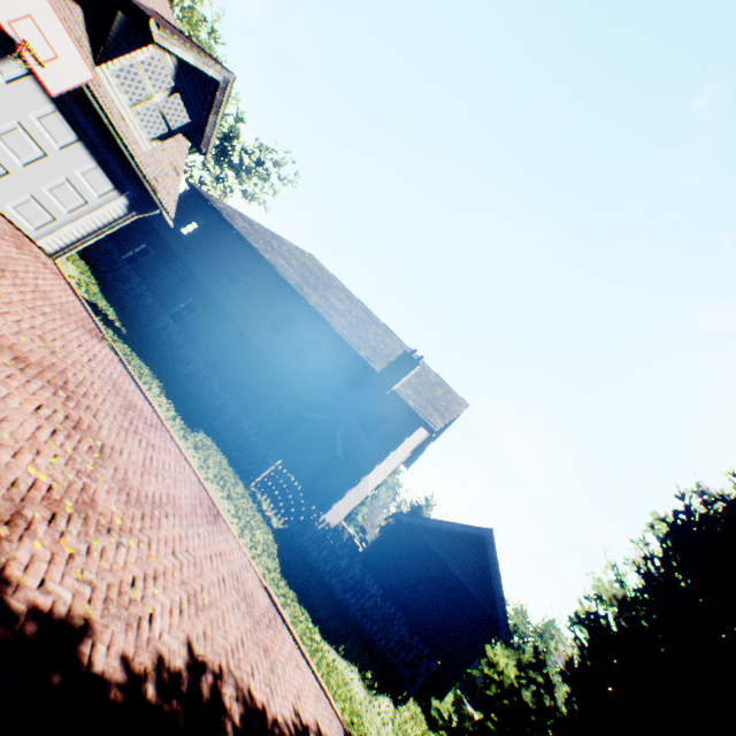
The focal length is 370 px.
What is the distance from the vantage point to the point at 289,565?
11.1 metres

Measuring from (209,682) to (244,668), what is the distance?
1051 mm

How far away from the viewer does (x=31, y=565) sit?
3.17 m

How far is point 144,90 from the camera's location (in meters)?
13.9

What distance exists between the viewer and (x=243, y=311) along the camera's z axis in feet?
63.6

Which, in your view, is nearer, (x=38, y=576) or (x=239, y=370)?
(x=38, y=576)

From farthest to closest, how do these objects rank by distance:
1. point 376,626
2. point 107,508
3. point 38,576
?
point 376,626 → point 107,508 → point 38,576

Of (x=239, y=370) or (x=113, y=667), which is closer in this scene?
(x=113, y=667)

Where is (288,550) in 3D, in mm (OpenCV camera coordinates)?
(-2569, 5859, 11828)

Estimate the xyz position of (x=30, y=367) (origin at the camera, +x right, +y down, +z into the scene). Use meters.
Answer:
(-4.90, -0.01, 5.34)

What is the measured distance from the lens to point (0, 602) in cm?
273

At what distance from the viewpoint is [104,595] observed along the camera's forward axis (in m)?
3.68

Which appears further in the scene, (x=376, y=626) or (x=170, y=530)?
(x=376, y=626)

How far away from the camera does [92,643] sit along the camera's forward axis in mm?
3211

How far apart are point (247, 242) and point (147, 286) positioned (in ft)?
19.3

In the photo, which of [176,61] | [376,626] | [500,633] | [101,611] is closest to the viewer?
[101,611]

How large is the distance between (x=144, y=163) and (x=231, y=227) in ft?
35.4

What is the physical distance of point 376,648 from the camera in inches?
440

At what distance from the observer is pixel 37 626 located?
2.86 metres

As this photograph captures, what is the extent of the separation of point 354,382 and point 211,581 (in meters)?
12.8

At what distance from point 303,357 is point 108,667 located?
52.0 ft

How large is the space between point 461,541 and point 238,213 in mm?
22864

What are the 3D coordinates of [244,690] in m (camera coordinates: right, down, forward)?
(-1.64, 4.28, 4.89)
